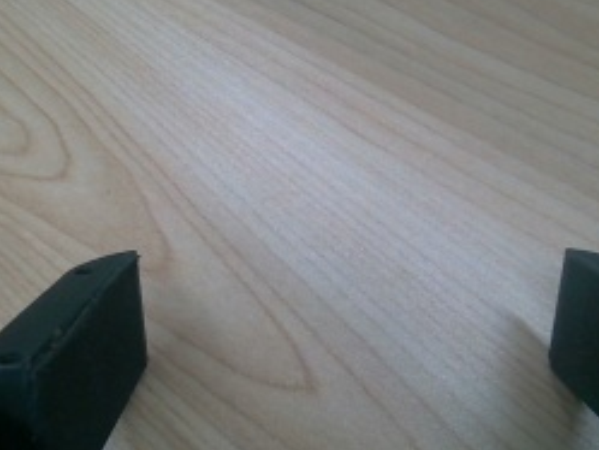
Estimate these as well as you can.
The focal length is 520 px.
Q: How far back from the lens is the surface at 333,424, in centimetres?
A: 9.5 centimetres, roughly.
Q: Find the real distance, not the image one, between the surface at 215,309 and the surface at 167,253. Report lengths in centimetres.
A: 1.7 centimetres
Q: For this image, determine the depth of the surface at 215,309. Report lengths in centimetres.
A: 10.7 centimetres or so.
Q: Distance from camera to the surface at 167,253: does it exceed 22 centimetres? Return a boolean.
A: false
